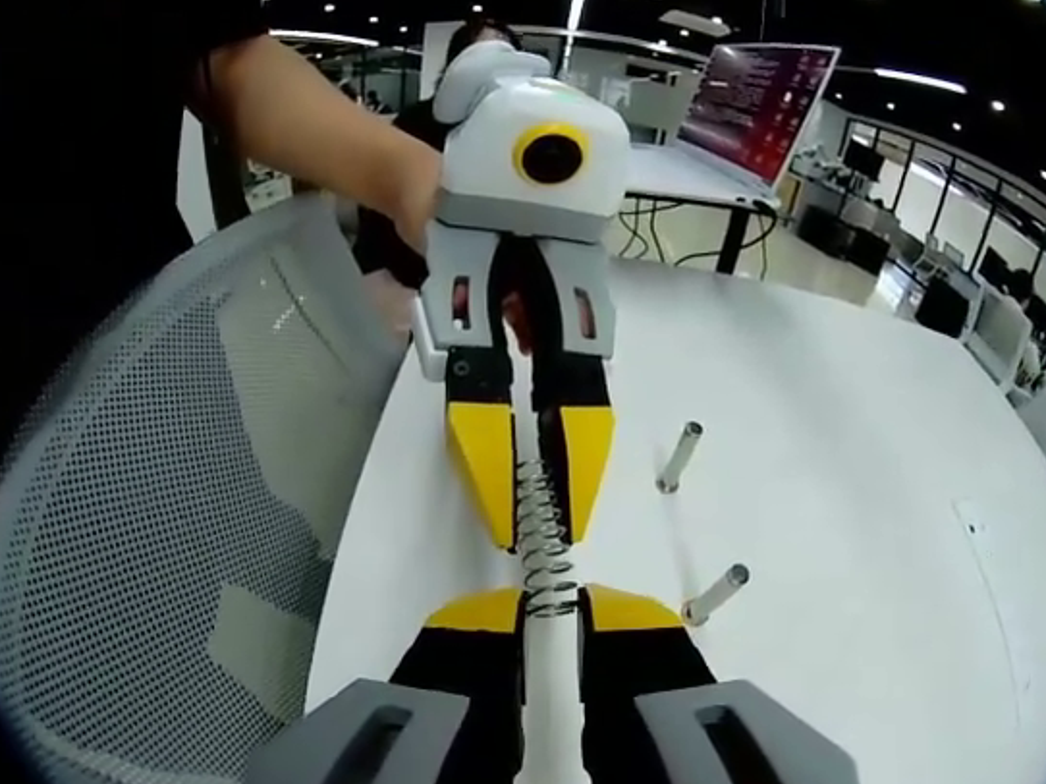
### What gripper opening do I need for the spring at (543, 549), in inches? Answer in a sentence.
The true width of the spring at (543, 549) is 0.7 inches.

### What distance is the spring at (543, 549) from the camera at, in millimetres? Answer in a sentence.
The spring at (543, 549) lies at roughly 129 millimetres from the camera.

